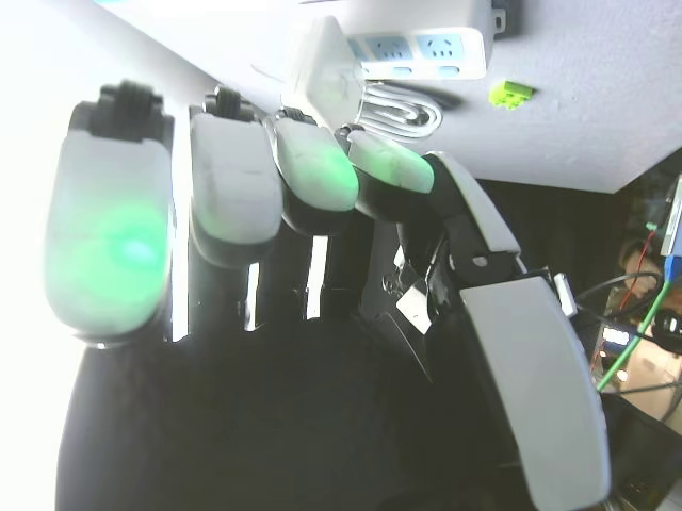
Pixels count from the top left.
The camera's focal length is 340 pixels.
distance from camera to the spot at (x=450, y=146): 56.0 cm
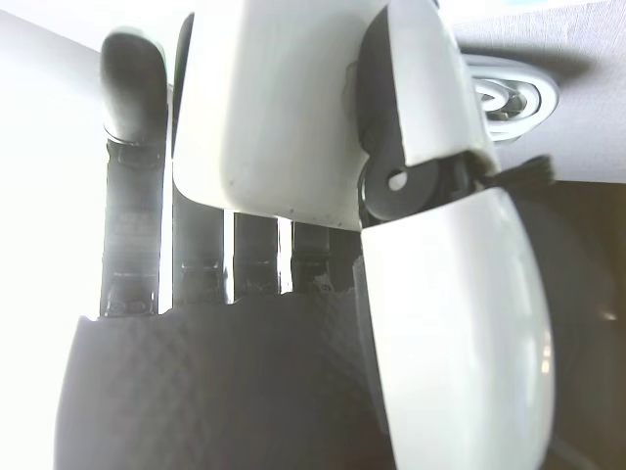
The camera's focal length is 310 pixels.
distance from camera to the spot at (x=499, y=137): 21.4 cm
